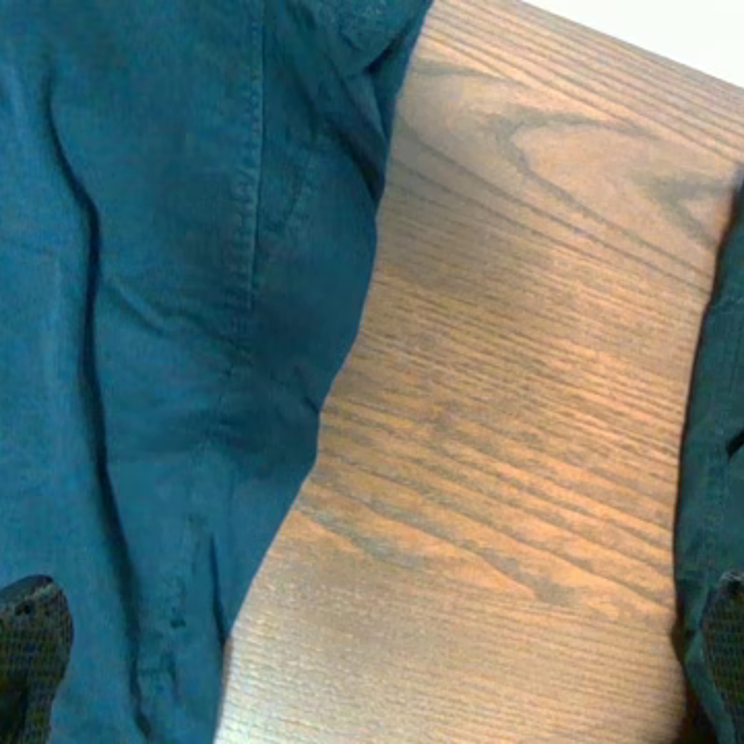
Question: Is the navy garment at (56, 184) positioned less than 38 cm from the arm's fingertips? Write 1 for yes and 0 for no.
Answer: 1

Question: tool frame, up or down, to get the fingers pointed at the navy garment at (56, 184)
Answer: up

